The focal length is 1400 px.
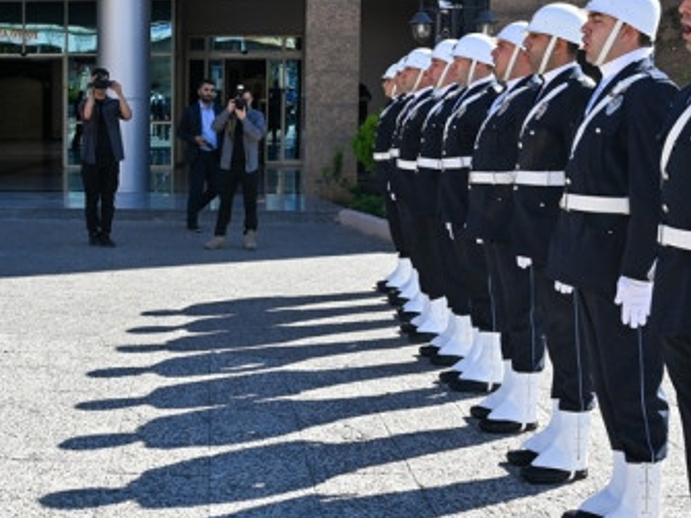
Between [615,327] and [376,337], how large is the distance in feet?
16.5

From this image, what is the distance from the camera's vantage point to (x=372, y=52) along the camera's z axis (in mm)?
31622

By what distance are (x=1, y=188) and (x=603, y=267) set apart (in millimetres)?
19788

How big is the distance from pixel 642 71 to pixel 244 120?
34.3 ft

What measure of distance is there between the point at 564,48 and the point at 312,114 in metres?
16.7

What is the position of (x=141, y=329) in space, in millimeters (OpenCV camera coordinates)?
(-1474, 506, 10060)

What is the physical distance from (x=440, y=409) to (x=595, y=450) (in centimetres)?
107

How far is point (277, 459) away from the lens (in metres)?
6.38

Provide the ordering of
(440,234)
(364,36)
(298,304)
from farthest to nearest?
1. (364,36)
2. (298,304)
3. (440,234)

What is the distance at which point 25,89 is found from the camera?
33.4 metres

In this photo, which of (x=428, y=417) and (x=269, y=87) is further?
(x=269, y=87)

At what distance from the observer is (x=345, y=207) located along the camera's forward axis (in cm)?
2066

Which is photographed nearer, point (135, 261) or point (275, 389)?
point (275, 389)

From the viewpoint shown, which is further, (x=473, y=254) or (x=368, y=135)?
(x=368, y=135)

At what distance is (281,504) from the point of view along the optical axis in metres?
5.65

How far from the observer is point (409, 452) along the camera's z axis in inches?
260

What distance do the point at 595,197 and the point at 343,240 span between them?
12.1 m

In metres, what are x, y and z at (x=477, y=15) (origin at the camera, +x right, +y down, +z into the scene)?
(1.42, -2.63, 15.38)

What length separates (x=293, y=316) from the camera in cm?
1085

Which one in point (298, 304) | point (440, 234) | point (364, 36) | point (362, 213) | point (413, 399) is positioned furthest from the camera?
point (364, 36)

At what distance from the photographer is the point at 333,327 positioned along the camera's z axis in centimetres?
1045

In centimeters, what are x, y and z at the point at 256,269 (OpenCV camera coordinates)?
(-89, 10, 1401)

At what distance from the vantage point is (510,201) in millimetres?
6888
